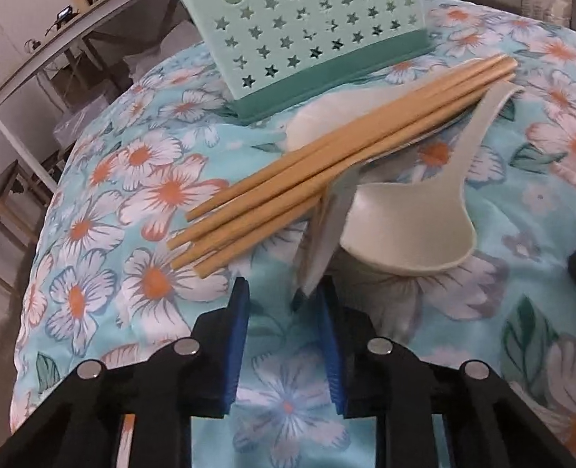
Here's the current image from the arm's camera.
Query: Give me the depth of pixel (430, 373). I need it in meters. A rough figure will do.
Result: 0.07m
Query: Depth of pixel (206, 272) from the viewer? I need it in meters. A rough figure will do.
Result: 0.14m
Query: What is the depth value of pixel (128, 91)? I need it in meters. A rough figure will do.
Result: 0.38m
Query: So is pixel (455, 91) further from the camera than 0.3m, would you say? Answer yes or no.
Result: no
